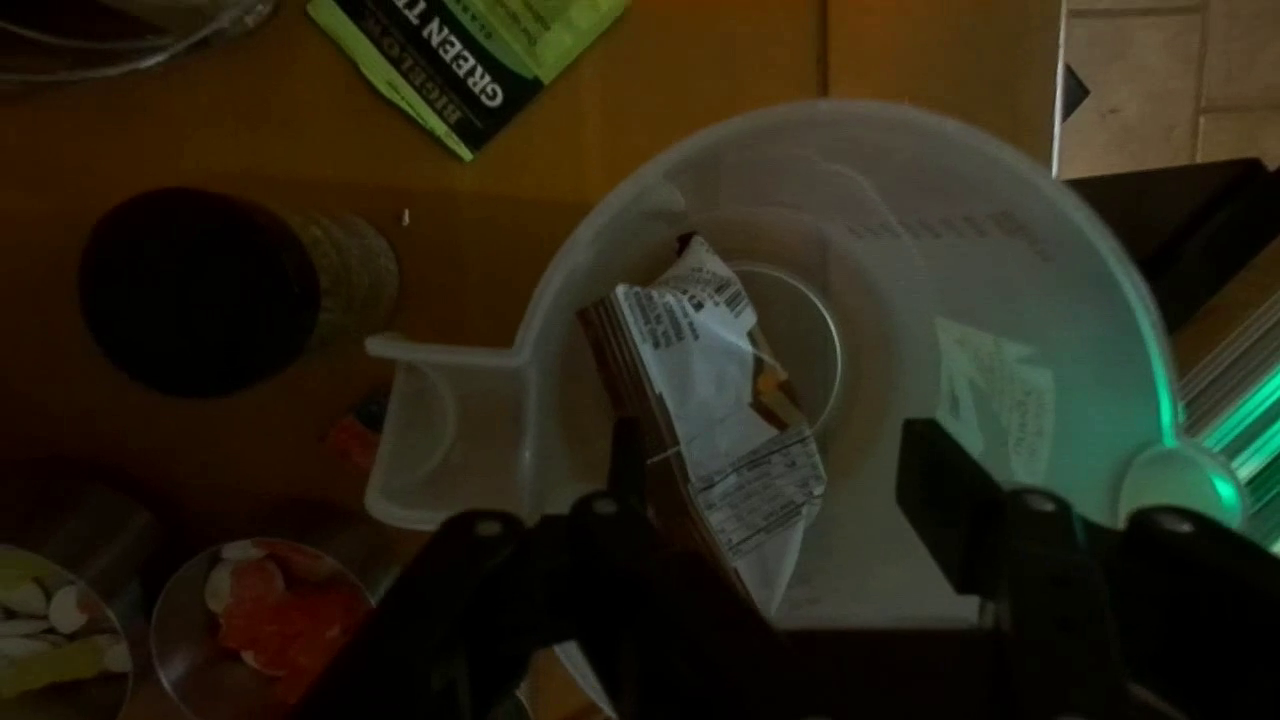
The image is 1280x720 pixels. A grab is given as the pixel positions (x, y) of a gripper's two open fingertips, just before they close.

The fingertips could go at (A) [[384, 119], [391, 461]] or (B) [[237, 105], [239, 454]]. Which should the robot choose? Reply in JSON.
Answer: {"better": "B", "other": "slips"}

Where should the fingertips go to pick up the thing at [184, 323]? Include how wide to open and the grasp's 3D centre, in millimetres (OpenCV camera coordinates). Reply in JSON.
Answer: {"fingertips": [[229, 151], [282, 416]], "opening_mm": 67, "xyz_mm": [-98, -20, 185]}

